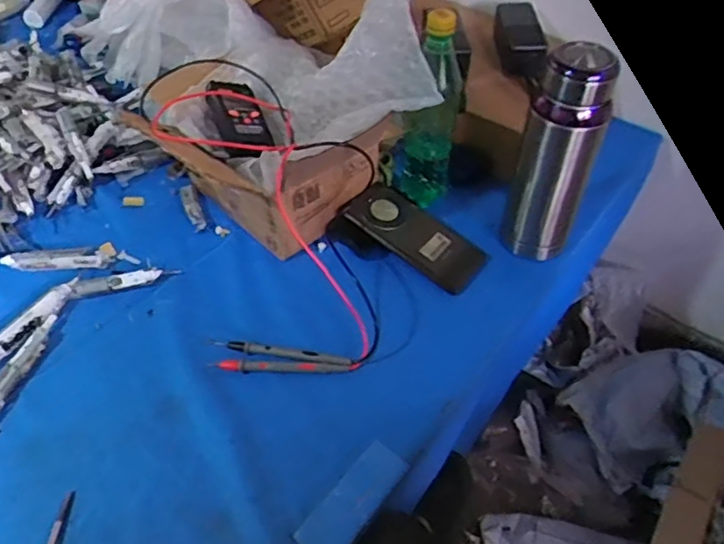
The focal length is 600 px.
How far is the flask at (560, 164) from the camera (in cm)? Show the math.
Edges: (595, 42), (521, 256)
True size ≈ 24.2 cm
Size in the image = √((595 − 521)² + (256 − 42)²) = 226 px
Depth = focal length × true size / size in the image = 600 × 24.2 / 226 = 64.2 cm
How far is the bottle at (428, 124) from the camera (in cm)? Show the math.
Edges: (447, 8), (415, 203)
True size ≈ 23.3 cm
Size in the image = √((447 − 415)² + (203 − 8)²) = 198 px
Depth = focal length × true size / size in the image = 600 × 23.3 / 198 = 70.6 cm
